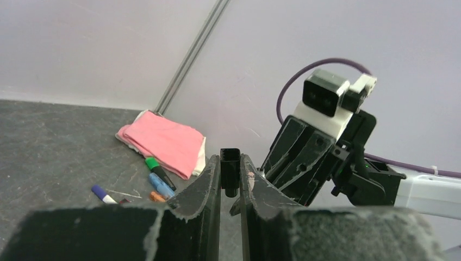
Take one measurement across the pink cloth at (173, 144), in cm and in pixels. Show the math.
Physical span ≈ 20.4 cm
Opposite edges: (133, 122), (197, 158)
Span in the image = √((197 - 133)² + (158 - 122)²) = 73 px
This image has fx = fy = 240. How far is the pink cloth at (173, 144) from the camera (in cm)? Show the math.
Depth = focal length × physical span / span in the image = 240 × 20.4 / 73 = 67.1 cm
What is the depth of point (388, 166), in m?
0.337
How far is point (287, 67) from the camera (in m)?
0.730
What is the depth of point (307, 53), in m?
0.703
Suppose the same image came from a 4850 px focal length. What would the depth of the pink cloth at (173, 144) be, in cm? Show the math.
Depth = focal length × physical span / span in the image = 4850 × 20.4 / 73 = 1355.3 cm
